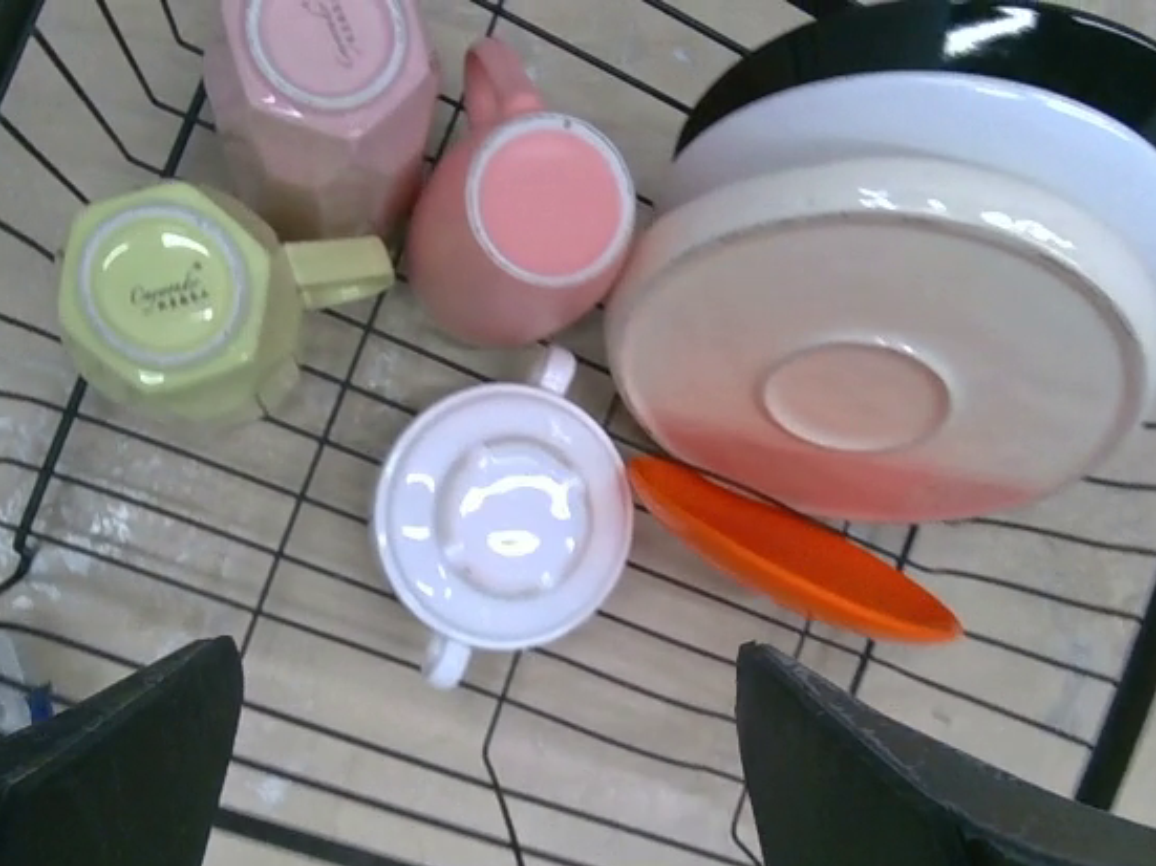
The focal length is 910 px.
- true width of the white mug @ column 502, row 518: 105 millimetres
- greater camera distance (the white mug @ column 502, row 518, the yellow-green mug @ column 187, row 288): The white mug
